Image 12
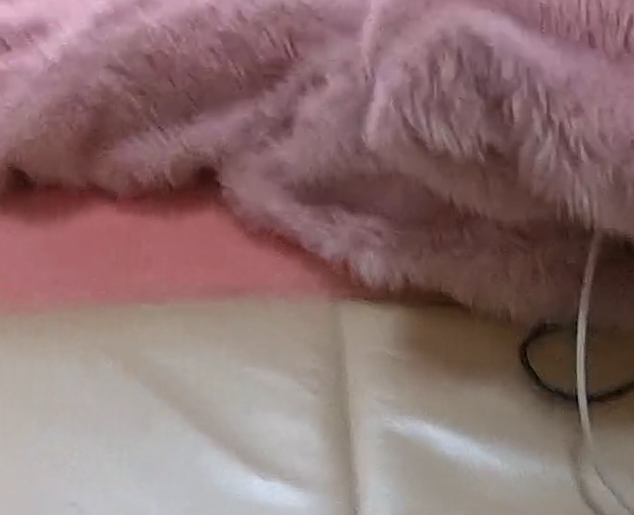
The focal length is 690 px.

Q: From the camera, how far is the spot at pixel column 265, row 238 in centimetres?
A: 36.5cm
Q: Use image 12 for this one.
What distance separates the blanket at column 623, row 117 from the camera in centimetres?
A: 20.1cm
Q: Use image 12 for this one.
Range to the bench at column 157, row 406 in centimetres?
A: 27.8cm
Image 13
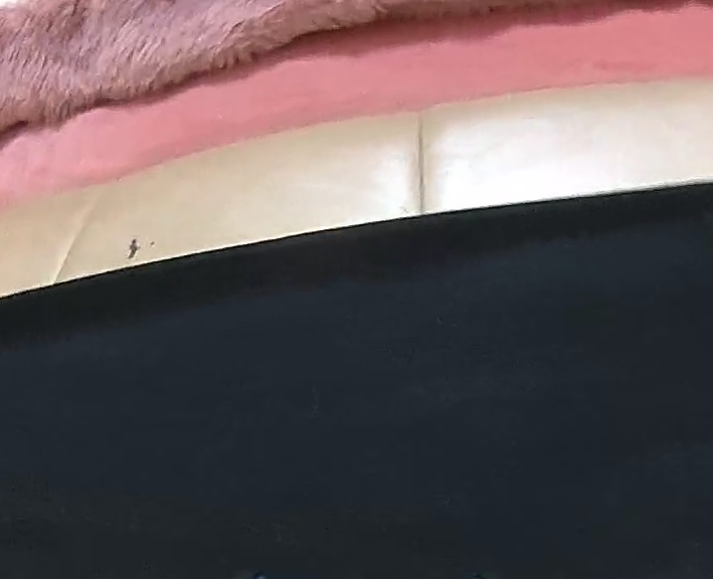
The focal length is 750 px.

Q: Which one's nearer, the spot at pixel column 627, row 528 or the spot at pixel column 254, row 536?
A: the spot at pixel column 627, row 528
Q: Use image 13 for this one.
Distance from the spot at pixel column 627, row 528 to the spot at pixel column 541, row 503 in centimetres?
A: 2.6cm
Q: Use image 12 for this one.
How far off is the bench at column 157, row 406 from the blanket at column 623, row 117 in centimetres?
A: 20.6cm
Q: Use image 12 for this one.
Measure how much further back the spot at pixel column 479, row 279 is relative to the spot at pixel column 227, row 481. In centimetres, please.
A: 5.6cm
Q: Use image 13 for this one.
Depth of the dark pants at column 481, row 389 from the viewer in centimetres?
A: 23.9cm
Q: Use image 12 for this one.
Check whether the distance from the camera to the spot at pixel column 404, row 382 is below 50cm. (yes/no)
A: yes
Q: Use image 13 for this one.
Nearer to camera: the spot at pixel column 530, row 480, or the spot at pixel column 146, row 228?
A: the spot at pixel column 530, row 480
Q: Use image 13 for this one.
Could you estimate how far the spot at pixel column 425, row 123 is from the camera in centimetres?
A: 39.9cm
